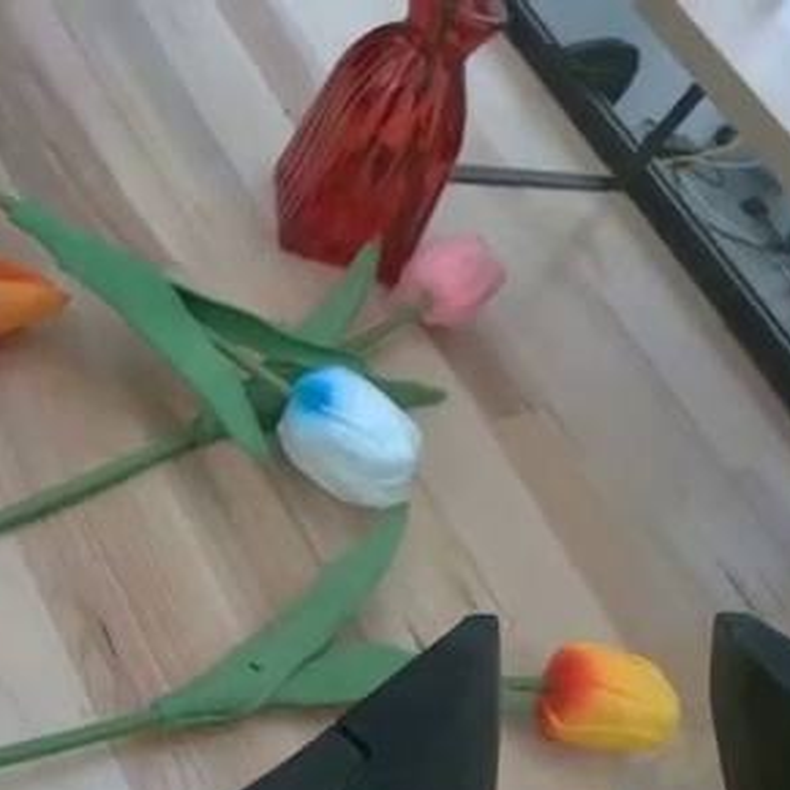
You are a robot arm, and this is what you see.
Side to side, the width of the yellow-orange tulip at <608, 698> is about 0.03 m.
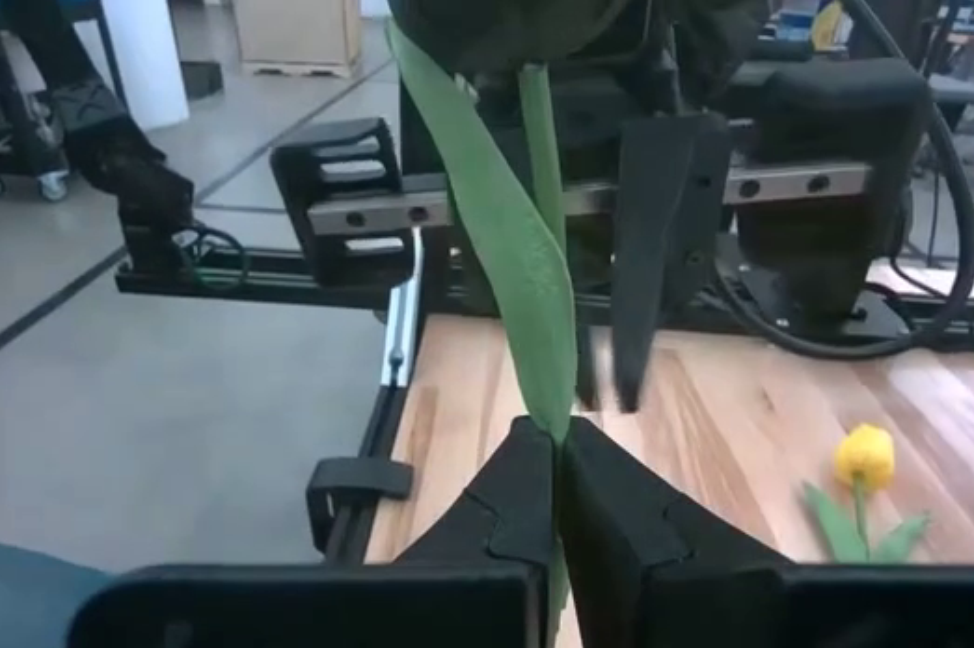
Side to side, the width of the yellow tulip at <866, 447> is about 0.03 m.
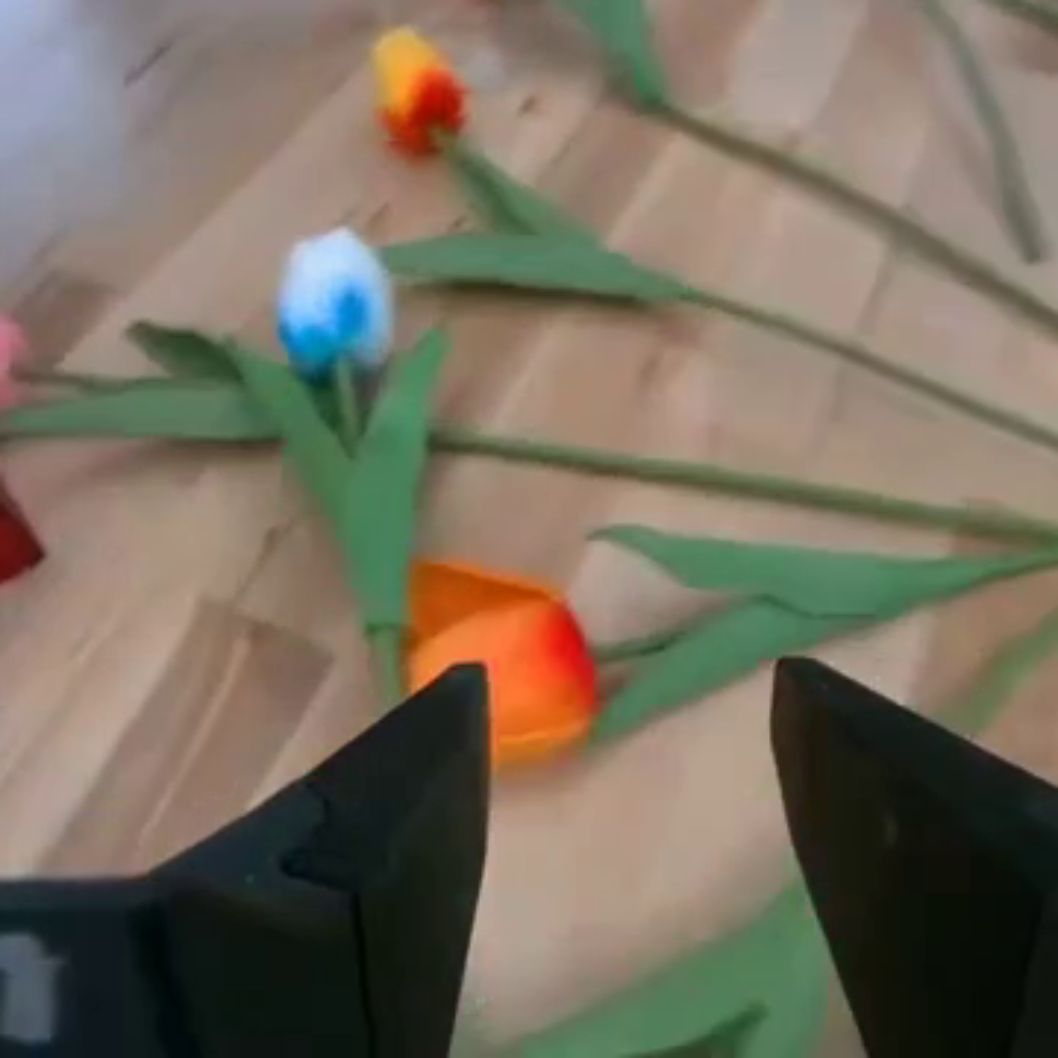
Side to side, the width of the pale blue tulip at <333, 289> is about 0.03 m.
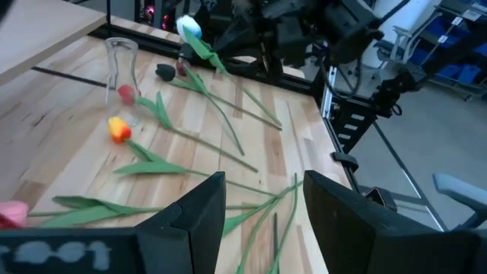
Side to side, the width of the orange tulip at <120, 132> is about 0.03 m.
